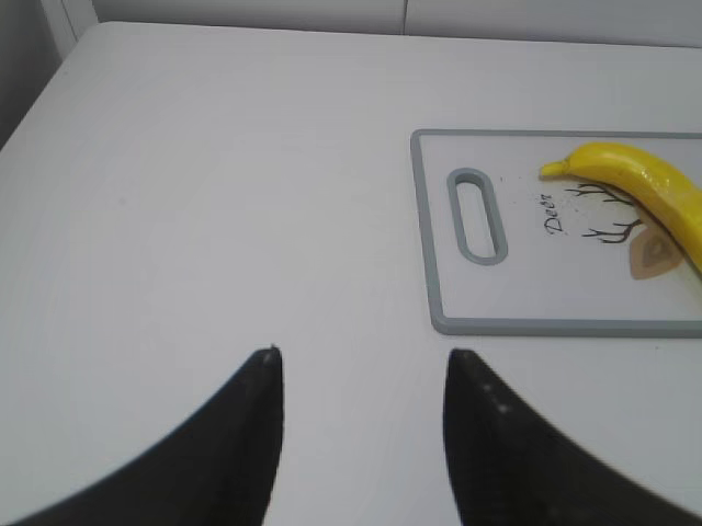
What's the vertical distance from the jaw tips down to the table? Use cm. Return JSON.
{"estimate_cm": 22.6}
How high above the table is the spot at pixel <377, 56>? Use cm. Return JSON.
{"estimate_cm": 0.0}
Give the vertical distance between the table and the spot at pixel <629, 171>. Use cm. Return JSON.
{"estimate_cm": 3.5}
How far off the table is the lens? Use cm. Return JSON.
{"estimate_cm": 33.9}
